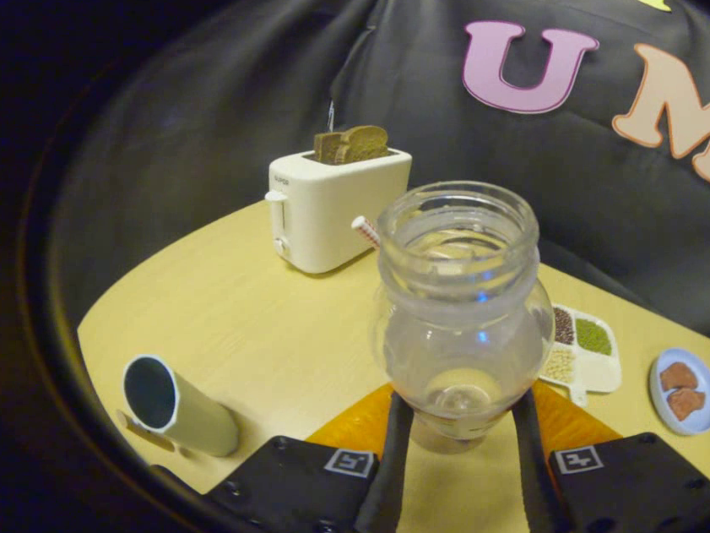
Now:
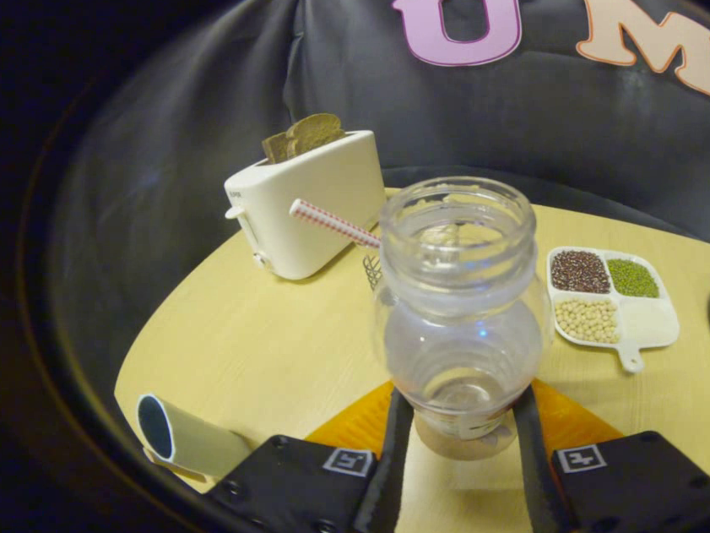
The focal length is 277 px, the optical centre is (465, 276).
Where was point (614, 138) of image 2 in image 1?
[613, 211]
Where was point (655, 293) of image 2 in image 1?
[608, 352]
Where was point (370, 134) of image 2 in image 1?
[409, 158]
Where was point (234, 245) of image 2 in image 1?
[245, 217]
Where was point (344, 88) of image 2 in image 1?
[391, 97]
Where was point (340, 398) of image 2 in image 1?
[338, 389]
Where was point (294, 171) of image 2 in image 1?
[341, 178]
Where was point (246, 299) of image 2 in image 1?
[250, 278]
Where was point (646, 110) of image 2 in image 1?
[650, 193]
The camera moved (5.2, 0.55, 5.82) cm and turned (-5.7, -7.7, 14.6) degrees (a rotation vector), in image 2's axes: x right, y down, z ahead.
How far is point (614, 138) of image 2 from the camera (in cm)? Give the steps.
Match in image 1: (613, 211)
Lens distortion: too large to triangulate
Estimated depth ≈ 43.1 cm
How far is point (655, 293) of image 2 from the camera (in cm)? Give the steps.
Match in image 1: (608, 352)
Lens distortion: too large to triangulate
Estimated depth ≈ 26.0 cm
